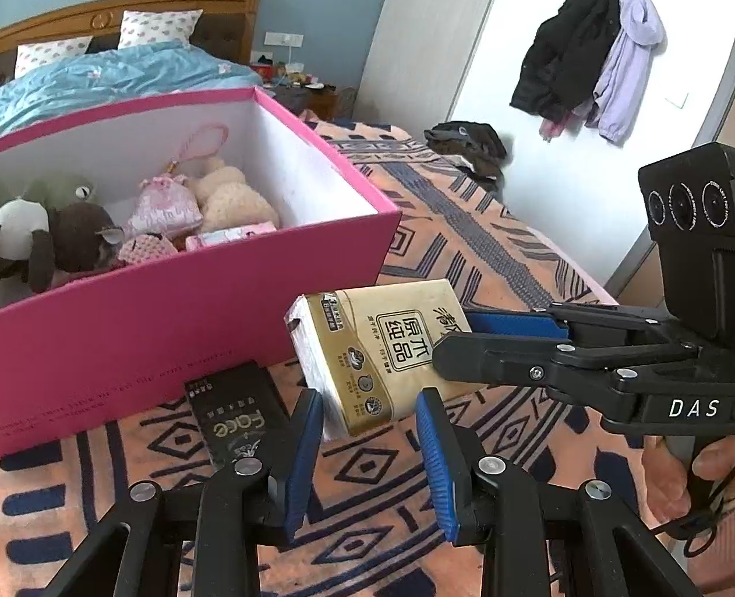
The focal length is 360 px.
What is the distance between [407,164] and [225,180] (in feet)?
0.99

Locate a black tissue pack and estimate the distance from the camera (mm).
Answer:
(233, 416), 170 mm

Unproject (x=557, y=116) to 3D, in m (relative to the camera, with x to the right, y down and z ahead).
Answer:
(0.750, -0.730, 1.155)

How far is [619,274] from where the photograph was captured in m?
1.17

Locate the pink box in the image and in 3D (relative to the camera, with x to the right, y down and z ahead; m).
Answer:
(149,340), at (-0.099, 0.018, 0.141)

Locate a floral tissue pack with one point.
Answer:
(230, 235)

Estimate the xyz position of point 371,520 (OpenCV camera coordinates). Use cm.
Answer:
(0.2, 11.9, 16.7)

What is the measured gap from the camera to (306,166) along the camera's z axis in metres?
0.25

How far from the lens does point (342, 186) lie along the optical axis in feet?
0.72

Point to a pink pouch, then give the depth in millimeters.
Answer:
(166, 206), 246 millimeters

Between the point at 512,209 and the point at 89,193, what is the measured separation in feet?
5.39

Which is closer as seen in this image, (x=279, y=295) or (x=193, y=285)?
(x=193, y=285)

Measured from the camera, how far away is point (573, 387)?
10.1 centimetres

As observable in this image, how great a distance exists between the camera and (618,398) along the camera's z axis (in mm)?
87

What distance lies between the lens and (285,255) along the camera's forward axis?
0.16 m

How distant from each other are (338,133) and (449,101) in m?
1.44

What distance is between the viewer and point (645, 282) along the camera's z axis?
3.603 feet

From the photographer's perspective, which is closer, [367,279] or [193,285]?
[193,285]

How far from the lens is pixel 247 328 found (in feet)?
0.59

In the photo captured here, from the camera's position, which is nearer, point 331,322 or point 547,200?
point 331,322

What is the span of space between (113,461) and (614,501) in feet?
0.72

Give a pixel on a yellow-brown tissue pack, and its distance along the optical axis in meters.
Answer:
[382,354], 0.126 meters
